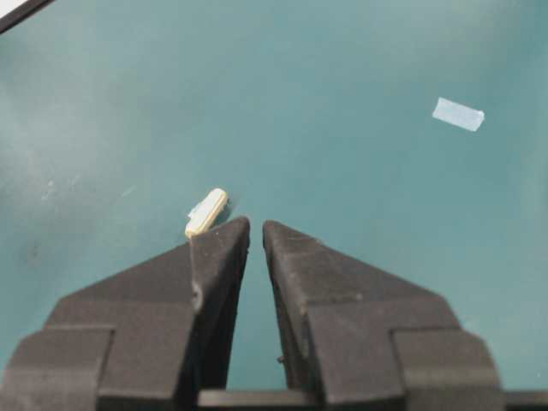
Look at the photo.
Looking through the camera, the rod at [206, 213] is about 229 millimetres away.
The spot at [182, 249] has a depth from the camera of 119 millimetres.
The spot at [436, 335] sits 77 millimetres from the camera.
